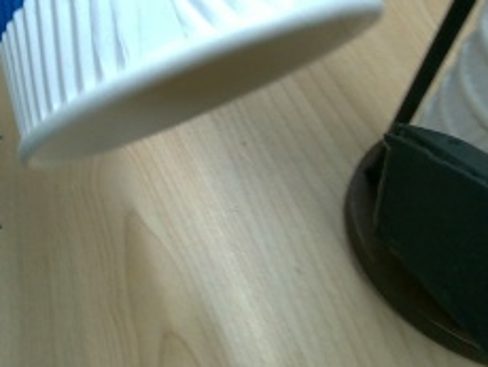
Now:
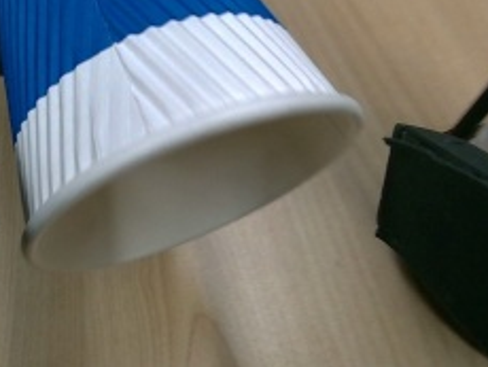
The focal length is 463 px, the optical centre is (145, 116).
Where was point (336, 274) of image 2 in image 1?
[296, 281]
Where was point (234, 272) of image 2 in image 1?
[199, 288]
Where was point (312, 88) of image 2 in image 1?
moved
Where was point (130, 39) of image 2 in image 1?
moved
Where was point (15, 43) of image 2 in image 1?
moved
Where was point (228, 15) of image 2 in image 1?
moved
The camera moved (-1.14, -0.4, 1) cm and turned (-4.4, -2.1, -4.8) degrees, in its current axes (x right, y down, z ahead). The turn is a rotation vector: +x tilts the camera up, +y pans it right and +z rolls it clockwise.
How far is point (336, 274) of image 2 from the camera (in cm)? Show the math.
Same point in image 1: (296, 281)
Lens distortion: small
With the camera's turn undone = (296, 281) rotated by (4.4, 2.1, 4.8) degrees = (298, 256)
Parallax in x = 298 − 336 = -38 px
Pixels from centre = 298 − 145 = 153 px
Depth = (focal length × move right − pixels from centre × move ahead) / parallax = (463 × (-1.14) − 153 × 1) / (-38) = (-527.82 − 153) / (-38) = -680.82 / (-38) = 17.9 cm
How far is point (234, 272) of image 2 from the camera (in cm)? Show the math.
Same point in image 1: (199, 288)
Lens distortion: small
With the camera's turn undone = (199, 288) rotated by (4.4, 2.1, 4.8) degrees = (202, 254)
Parallax in x = 202 − 234 = -32 px
Pixels from centre = 202 − 145 = 57 px
Depth = (focal length × move right − pixels from centre × move ahead) / parallax = (463 × (-1.14) − 57 × 1) / (-32) = (-527.82 − 57) / (-32) = -584.82 / (-32) = 18.3 cm
